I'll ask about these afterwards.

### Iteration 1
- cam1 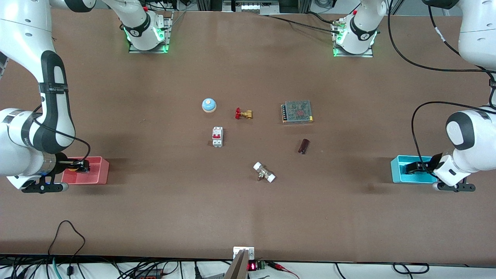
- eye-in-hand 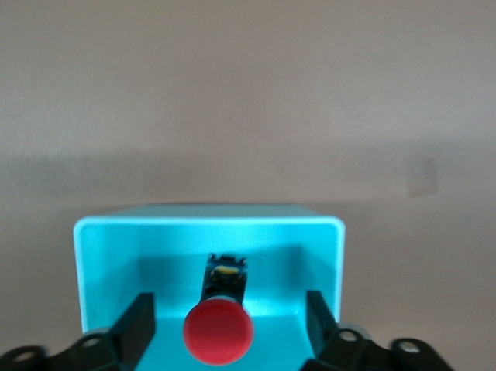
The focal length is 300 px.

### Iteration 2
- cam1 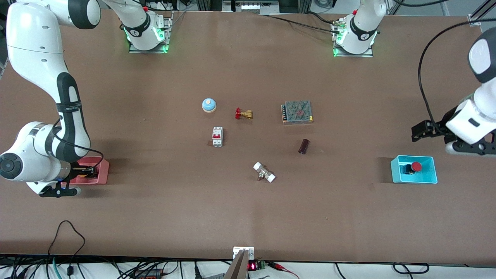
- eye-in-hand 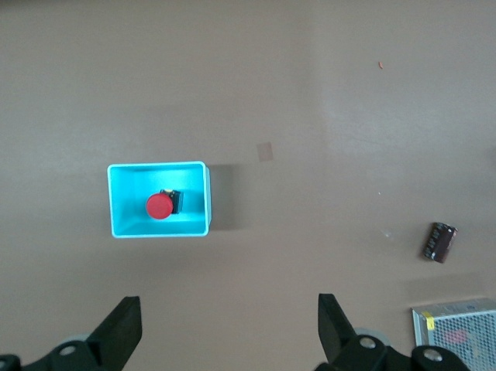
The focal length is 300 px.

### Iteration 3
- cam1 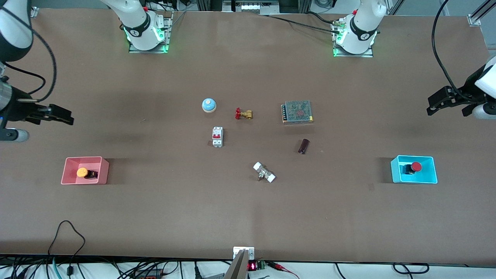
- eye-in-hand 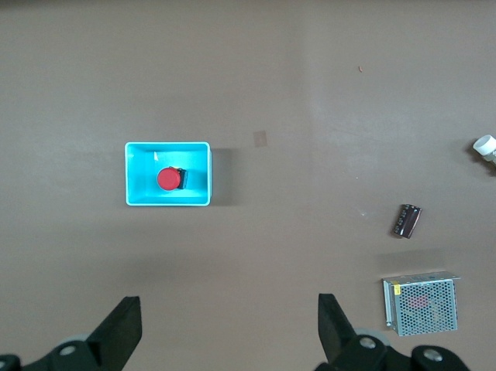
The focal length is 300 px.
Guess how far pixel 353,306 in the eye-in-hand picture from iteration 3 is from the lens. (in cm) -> It's roughly 59.0 cm from the lens.
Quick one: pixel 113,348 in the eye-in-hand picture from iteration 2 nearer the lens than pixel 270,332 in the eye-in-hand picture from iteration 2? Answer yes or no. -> Yes.
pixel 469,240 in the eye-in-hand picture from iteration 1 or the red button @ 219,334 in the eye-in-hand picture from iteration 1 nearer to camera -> The red button @ 219,334 in the eye-in-hand picture from iteration 1 sits closer.
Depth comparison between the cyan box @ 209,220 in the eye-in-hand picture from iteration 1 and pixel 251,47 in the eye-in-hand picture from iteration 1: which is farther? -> Pixel 251,47 in the eye-in-hand picture from iteration 1 is the farther one.
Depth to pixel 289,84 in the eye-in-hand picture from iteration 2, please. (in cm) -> It's about 48.3 cm away.
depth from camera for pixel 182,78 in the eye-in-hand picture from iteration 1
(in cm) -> Depth: 21.6 cm.
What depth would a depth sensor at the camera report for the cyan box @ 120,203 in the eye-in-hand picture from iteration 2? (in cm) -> Approximately 46.1 cm.
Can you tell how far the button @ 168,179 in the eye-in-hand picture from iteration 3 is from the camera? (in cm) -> Somewhere near 50.2 cm.
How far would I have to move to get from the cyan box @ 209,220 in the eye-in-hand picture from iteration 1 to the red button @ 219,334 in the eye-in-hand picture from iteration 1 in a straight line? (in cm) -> approx 6.1 cm
